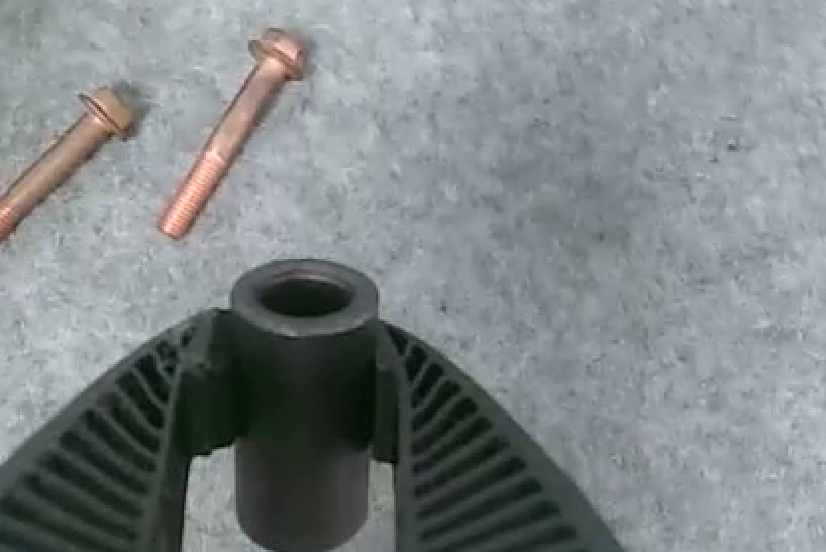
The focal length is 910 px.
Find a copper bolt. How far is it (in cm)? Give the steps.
Pixel: (281, 57)
Endpoints: (187, 231), (290, 34)
Apparent size = sqrt((290 - 187)**2 + (231 - 34)**2) = 222 px
Actual size ~ 7.2 cm
Depth = focal length * actual size / apparent size = 910 * 7.2 / 222 = 29.5 cm
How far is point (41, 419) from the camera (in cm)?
27.8
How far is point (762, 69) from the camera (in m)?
0.315
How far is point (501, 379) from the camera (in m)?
0.286
